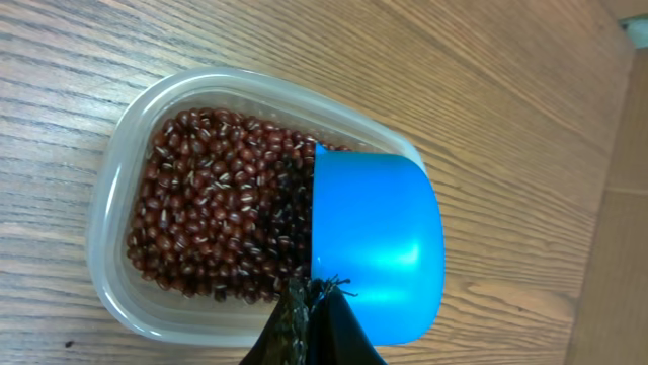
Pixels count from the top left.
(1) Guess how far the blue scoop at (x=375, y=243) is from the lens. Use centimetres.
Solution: about 10.3 centimeters
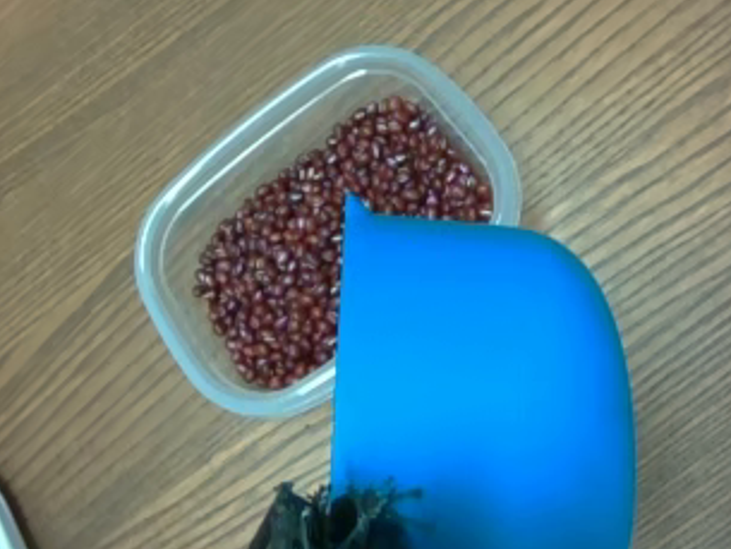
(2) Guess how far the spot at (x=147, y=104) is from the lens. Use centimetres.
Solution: about 43.4 centimeters
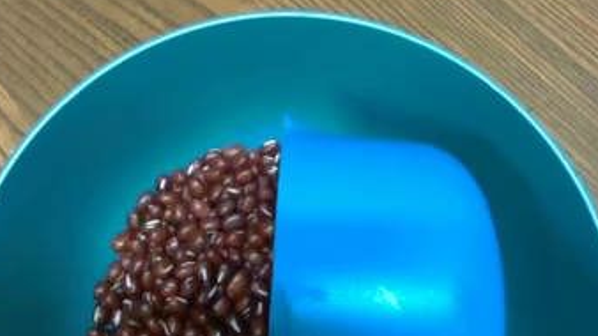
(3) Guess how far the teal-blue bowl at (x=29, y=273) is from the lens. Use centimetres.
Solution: about 16.1 centimeters
